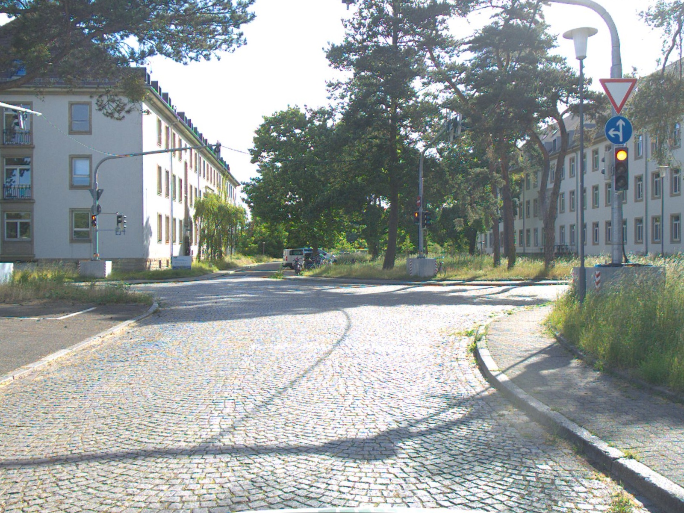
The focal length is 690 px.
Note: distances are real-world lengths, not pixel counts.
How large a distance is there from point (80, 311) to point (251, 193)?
39053 mm

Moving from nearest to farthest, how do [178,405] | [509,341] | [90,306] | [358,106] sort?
1. [178,405]
2. [509,341]
3. [90,306]
4. [358,106]

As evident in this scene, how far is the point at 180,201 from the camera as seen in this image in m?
60.3

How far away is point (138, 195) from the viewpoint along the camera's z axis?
46794mm

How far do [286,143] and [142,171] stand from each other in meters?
13.3

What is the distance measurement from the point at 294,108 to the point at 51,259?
22302 millimetres

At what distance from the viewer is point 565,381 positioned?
25.9 feet

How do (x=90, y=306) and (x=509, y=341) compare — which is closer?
(x=509, y=341)

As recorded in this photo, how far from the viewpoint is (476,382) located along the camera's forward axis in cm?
850

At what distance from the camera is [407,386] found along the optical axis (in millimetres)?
8131

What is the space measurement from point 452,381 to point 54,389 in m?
4.75

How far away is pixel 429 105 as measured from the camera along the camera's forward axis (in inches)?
1497

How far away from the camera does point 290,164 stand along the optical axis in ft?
177

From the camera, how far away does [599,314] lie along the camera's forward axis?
394 inches

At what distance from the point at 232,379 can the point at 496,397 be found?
3.08m

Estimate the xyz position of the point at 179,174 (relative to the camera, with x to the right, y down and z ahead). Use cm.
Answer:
(-1420, -685, 6017)

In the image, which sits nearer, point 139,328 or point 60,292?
point 139,328

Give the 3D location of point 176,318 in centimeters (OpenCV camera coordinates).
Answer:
(-395, 141, 1649)

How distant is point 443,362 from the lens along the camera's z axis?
32.8ft

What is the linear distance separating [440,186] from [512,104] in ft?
38.2

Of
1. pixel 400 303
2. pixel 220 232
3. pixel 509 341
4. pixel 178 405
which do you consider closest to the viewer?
pixel 178 405

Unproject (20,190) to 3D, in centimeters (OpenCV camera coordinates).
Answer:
(-2173, -428, 4643)

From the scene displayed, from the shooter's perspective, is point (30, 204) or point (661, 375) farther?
point (30, 204)
